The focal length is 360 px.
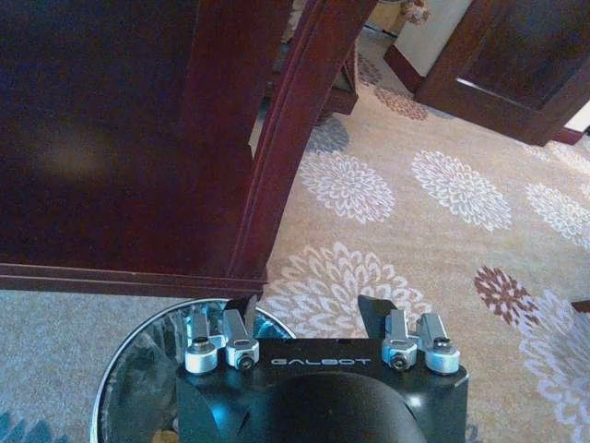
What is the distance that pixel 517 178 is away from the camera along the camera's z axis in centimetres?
166.4

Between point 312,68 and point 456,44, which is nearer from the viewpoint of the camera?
point 312,68

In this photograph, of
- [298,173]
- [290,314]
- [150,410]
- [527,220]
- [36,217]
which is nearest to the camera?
[150,410]

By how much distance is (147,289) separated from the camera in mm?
666

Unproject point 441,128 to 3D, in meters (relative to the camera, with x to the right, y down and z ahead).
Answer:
(0.732, -0.465, 1.755)

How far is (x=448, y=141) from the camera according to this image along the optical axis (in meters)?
1.68

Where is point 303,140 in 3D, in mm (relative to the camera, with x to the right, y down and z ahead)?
(19, -125, 545)

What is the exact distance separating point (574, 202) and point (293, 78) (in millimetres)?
1829

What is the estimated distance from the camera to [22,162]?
0.69 metres

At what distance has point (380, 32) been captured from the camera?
2552 mm

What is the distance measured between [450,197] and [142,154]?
105.7 centimetres

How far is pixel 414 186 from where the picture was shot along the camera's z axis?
1292 mm

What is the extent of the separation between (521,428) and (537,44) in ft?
5.62

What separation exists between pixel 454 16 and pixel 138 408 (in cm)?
199.5

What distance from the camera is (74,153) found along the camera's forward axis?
74.3cm

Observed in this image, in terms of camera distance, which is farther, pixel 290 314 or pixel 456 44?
pixel 456 44

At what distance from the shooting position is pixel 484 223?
1283 mm

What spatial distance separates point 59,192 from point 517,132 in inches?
86.68

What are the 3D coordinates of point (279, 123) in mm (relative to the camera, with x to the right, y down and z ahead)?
(-16, -144, 517)

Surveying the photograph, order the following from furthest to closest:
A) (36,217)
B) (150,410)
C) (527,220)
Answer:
1. (527,220)
2. (36,217)
3. (150,410)

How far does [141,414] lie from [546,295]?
1193 millimetres

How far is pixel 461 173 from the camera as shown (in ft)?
4.89

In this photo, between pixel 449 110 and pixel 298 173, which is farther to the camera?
pixel 449 110
